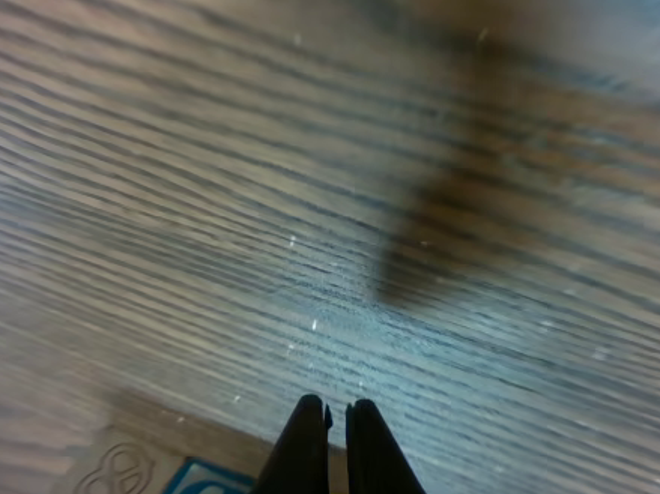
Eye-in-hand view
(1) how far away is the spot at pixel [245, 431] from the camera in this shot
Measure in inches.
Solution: Estimated at 5.7 in.
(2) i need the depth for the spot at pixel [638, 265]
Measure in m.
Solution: The depth is 0.093 m.
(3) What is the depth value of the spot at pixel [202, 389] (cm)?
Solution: About 14.4 cm.
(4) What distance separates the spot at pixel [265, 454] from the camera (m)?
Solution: Approximately 0.147 m.
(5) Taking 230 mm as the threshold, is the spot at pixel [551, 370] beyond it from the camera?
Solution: no
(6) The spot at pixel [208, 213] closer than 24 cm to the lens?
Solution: yes
